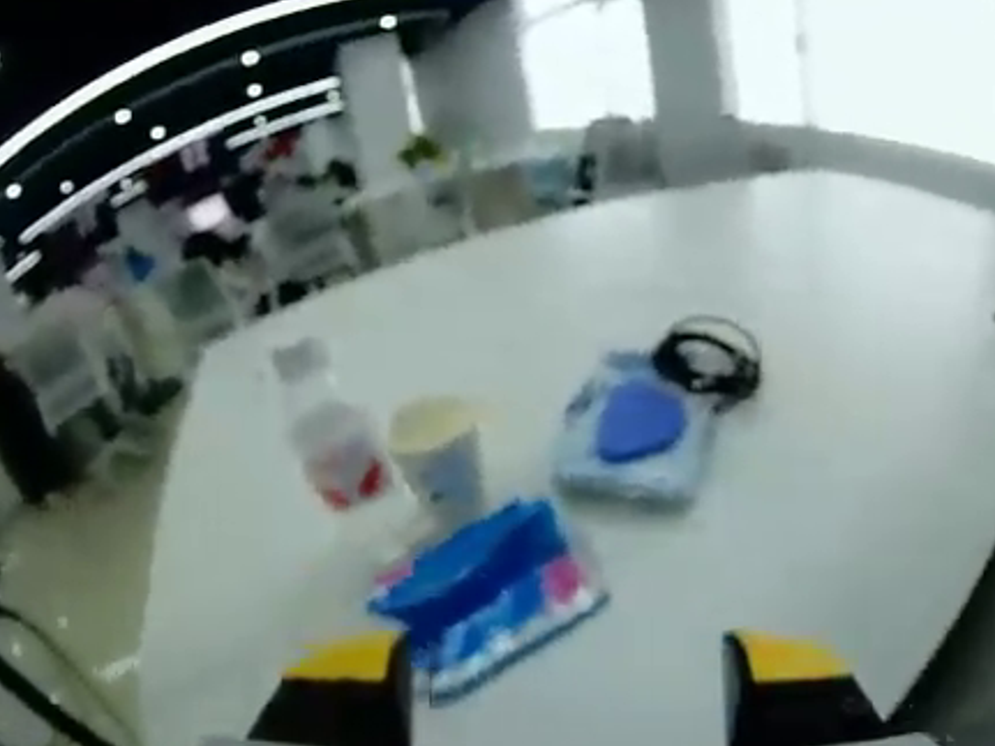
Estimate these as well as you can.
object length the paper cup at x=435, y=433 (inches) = 3.7
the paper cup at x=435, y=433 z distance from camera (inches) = 12.9
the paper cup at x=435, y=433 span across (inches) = 2.2
